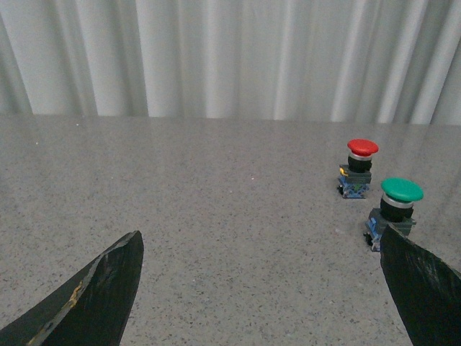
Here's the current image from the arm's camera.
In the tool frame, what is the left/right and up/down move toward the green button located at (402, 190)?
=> It's 6.2 inches to the right and 3.2 inches down.
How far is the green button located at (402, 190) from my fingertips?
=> My estimate: 9.3 inches.
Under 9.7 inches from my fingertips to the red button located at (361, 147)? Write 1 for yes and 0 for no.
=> 0
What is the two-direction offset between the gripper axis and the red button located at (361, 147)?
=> The alignment correction needed for the red button located at (361, 147) in the tool frame is 6.2 inches to the right and 3.1 inches down.
